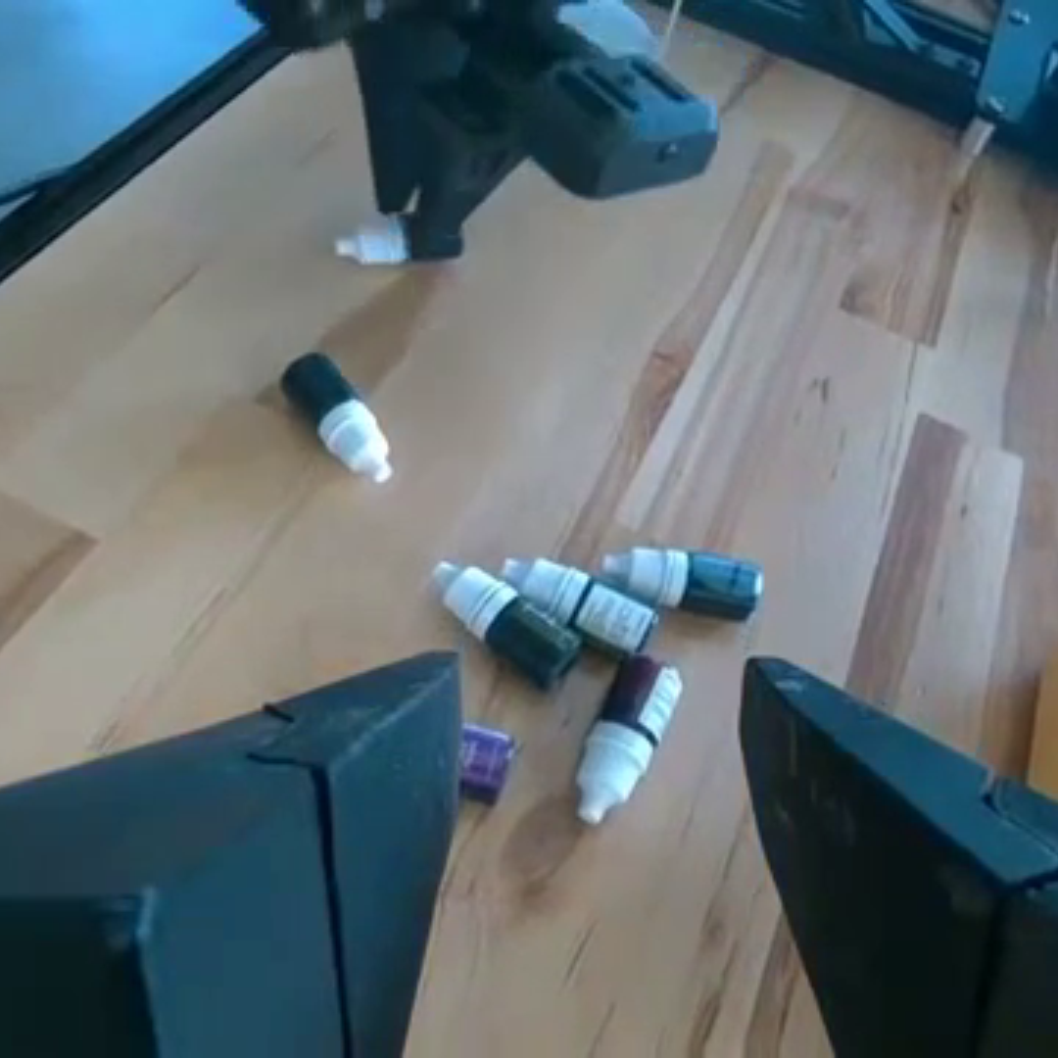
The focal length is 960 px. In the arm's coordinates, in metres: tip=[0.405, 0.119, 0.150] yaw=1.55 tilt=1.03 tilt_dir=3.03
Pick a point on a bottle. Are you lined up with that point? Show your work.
Bottle: pixel (580, 601)
Where the gripper would land if lowered vertically: (474, 996)
Offset right in the image ≈ 0.025 m
Offset up in the image ≈ 0.103 m
Image right, in the arm's axes = (cos(yaw), sin(yaw)) = (cos(1.55), sin(1.55)) = (0.021, 1.000)
Image up, in the arm's axes = (-sin(yaw), cos(yaw)) = (-1.000, 0.021)
Move = offset right × image right + offset up × image up = 0.025 × (0.021, 1.000) + 0.103 × (-1.000, 0.021) = (-0.102, 0.027) m
Goal = tip + move = (0.405, 0.119) + (-0.102, 0.027) = (0.303, 0.146) m
Distance to move = √((-0.102)² + 0.027²) = 0.106 m
Lined up (within 0.02 m)? 0.106 ≥ 0.02, so no
